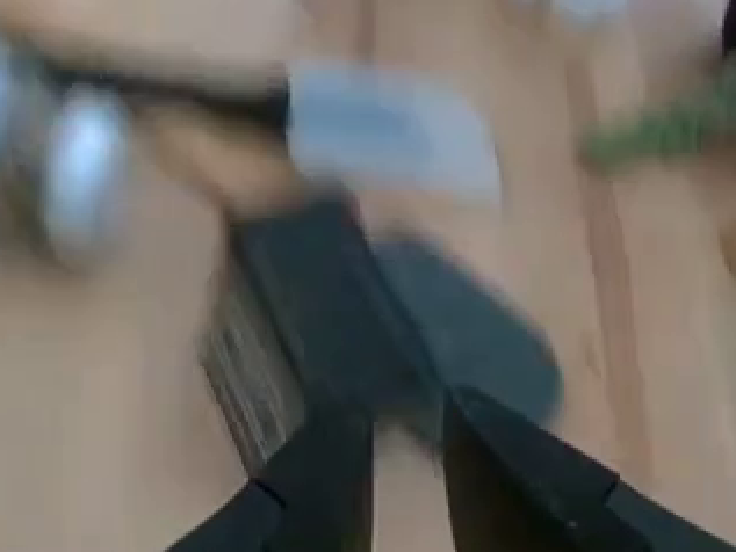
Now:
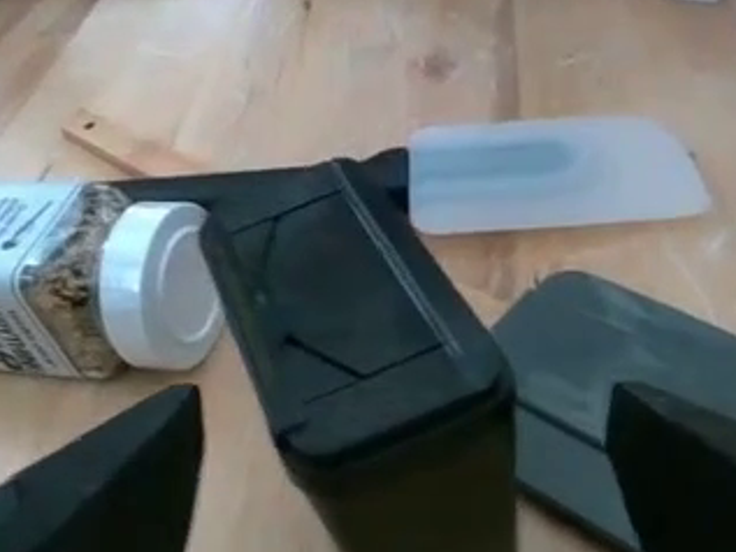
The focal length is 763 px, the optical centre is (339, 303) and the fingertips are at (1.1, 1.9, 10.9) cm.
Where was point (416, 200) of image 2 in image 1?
[295, 135]
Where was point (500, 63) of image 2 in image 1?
[360, 0]
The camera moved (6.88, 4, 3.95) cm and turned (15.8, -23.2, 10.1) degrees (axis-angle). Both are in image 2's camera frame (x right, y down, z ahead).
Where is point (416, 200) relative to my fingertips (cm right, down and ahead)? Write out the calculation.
In image 1: (295, 135)
Lens distortion: small
Corrected for the turn = (295, 135) rotated by (-15.8, 23.2, -10.1) degrees = (601, 329)
Shift in x = 601 - 416 = 185 px
Pixels from centre = 601 - 339 = 262 px
Depth = (focal length * move right - pixels from centre * move ahead) / shift = (763 * 6.88 - 262 * 3.95) / 185 = (5249.44 - 1034.9) / 185 = 4214.54 / 185 = 22.8 cm
Right of the camera = (x - centre x) * depth / focal length = (416 - 339) * 22.8 / 763 = 2.3 cm
Down from the camera = (y - centre y) * depth / focal length = (200 - 303) * 22.8 / 763 = -3.1 cm
Offset = (right, down, depth) - fingertips = (2.3, -3.1, 22.8) - (1.1, 1.9, 10.9) = (1.2, -5.0, 11.9) cm
Between the fingers? no
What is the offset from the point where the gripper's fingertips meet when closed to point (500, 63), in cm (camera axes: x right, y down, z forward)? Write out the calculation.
In image 1: (360, 0)
Lens distortion: small
Corrected for the turn = (360, 0) rotated by (-15.8, 23.2, -10.1) degrees = (639, 185)
Shift in x = 639 - 500 = 139 px
Pixels from centre = 639 - 339 = 300 px
Depth = (focal length * move right - pixels from centre * move ahead) / shift = (763 * 6.88 - 300 * 3.95) / 139 = (5249.44 - 1185) / 139 = 4064.44 / 139 = 29.2 cm
Right of the camera = (x - centre x) * depth / focal length = (500 - 339) * 29.2 / 763 = 6.2 cm
Down from the camera = (y - centre y) * depth / focal length = (63 - 303) * 29.2 / 763 = -9.2 cm
Offset = (right, down, depth) - fingertips = (6.2, -9.2, 29.2) - (1.1, 1.9, 10.9) = (5.1, -11.1, 18.3) cm
Between the fingers? no
